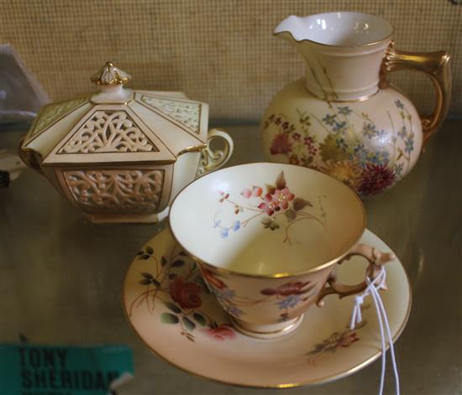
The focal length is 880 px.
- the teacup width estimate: 12.0 cm.
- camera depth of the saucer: 42.8 cm.
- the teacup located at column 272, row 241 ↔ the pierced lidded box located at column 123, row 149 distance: 9.7 cm.
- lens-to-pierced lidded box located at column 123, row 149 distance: 48.3 cm.
